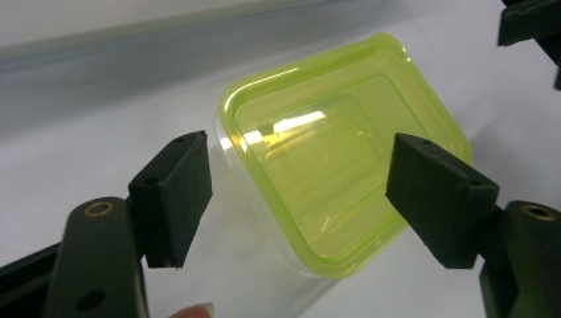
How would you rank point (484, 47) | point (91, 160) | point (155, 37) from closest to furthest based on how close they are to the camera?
point (91, 160), point (155, 37), point (484, 47)

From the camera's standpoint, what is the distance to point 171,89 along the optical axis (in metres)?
0.19

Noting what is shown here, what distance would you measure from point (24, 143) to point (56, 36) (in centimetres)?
6.2

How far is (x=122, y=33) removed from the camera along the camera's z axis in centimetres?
18.0

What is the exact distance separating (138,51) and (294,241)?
15.8cm

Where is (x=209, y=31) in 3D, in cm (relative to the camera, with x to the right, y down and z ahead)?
(-5.2, -9.5, 21.4)

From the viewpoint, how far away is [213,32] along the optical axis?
0.703 ft

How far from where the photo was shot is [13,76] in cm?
15.6

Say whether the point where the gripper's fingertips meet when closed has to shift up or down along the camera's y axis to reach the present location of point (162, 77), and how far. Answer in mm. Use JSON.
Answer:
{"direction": "up", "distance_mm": 60}

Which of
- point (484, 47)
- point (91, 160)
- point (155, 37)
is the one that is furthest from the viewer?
point (484, 47)

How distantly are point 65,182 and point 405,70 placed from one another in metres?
0.22

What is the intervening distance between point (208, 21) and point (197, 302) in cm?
19.0

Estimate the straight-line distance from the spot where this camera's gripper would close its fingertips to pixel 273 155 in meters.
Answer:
0.04

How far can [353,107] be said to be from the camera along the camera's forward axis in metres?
0.18

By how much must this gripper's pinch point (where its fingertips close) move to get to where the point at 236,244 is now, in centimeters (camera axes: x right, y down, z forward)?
(-3.6, 4.3, 5.4)

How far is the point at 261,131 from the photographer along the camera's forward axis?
0.492 feet

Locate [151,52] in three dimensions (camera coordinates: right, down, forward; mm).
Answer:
(-85, -71, 191)

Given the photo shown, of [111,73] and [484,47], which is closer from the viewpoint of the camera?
[111,73]

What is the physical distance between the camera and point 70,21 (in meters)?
0.16

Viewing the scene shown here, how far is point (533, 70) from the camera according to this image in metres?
0.37

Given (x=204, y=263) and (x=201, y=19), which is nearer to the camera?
(x=204, y=263)

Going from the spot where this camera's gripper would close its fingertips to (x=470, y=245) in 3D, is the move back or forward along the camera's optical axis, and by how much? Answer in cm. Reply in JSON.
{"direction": "back", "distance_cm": 3.7}

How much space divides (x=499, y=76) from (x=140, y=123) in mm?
392

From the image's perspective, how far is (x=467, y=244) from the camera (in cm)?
7.5

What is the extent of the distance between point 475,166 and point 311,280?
19.7 cm

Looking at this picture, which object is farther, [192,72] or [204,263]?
[192,72]

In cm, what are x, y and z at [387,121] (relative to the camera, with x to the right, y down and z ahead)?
(7.0, -2.4, 18.5)
